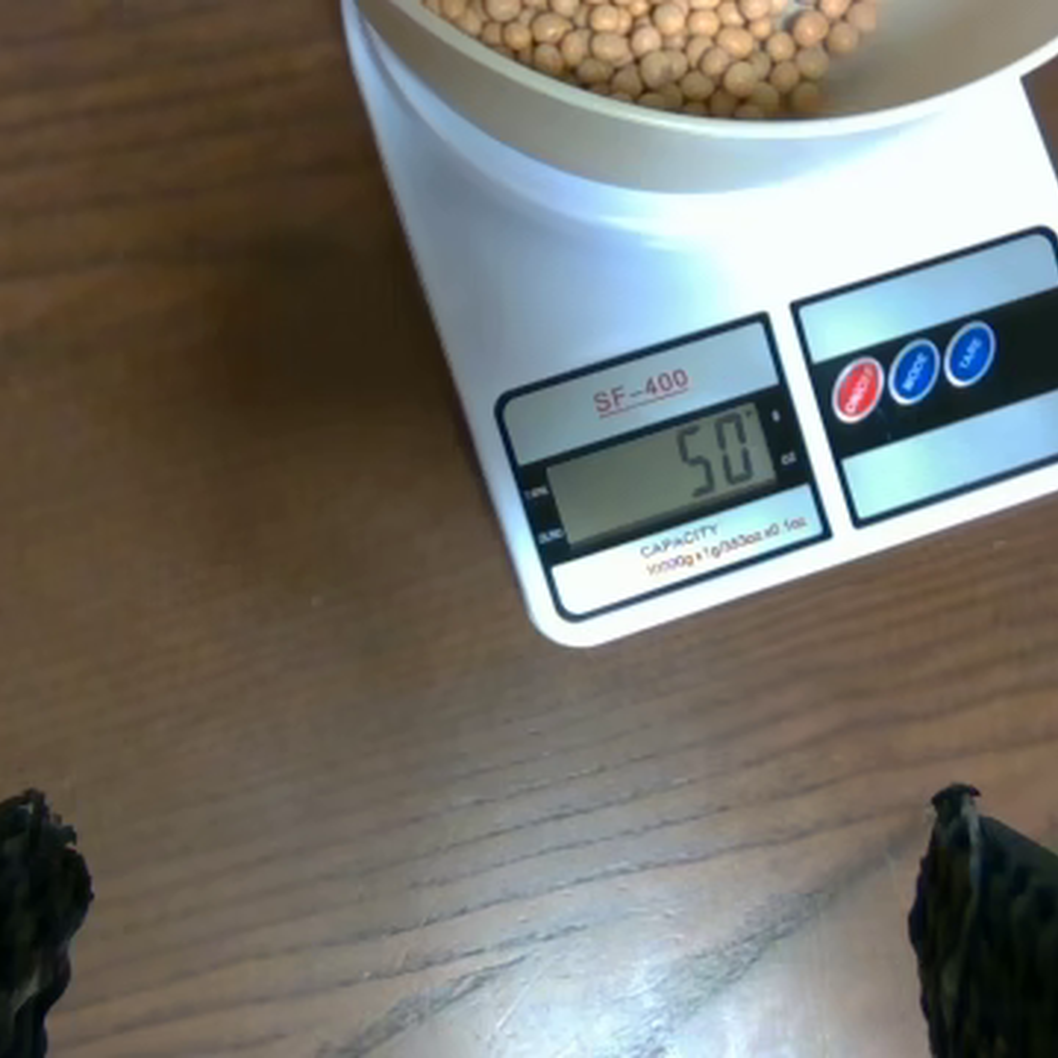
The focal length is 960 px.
Q1. If the display were pushed directly away from the centre of the photo, which way would it move in the image, left or right?
A1. right

Q2. In the picture, is moving to the display from the centre a move away from or towards the right edge?
A2. towards

Q3. To retreat from the white scale at (x=783, y=377), should a gripper at the image's centre head left or right in the picture?
A3. left

